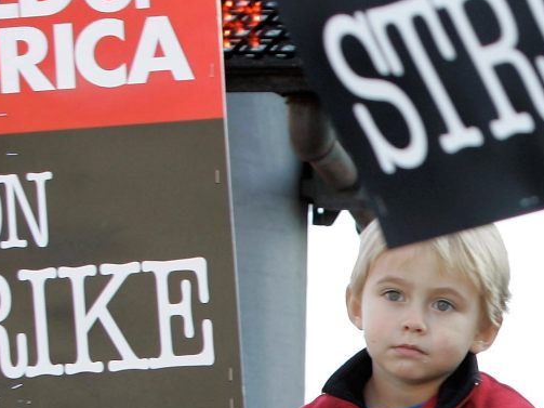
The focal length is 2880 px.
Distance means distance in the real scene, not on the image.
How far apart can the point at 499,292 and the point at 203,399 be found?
68 centimetres

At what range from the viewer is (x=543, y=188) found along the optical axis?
4182mm

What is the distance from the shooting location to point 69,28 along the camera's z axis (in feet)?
18.8

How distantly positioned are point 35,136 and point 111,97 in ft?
0.57

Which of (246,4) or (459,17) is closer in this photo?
(459,17)

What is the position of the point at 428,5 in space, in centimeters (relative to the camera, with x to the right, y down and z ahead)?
(23, -30, 431)

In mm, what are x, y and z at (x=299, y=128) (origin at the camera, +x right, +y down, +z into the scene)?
(64, -180, 6851)

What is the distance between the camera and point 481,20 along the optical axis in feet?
14.0

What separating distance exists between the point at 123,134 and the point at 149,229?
0.70 ft

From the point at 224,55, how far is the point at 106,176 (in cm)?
91

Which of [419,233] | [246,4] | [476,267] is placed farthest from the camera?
[246,4]

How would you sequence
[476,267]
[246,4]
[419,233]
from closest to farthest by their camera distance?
[419,233]
[476,267]
[246,4]

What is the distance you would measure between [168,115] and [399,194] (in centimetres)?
149

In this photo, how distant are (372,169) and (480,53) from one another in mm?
239

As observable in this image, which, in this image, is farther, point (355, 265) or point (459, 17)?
point (355, 265)

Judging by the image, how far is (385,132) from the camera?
171 inches

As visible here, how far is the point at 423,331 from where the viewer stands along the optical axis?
16.5ft

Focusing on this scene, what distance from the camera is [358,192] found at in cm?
765

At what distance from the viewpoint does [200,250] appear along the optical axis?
561cm

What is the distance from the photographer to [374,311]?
513cm

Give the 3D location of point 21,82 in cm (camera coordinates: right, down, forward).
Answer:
(-50, -24, 574)

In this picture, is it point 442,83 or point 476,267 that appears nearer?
point 442,83

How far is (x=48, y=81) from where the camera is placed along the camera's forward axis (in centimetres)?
574
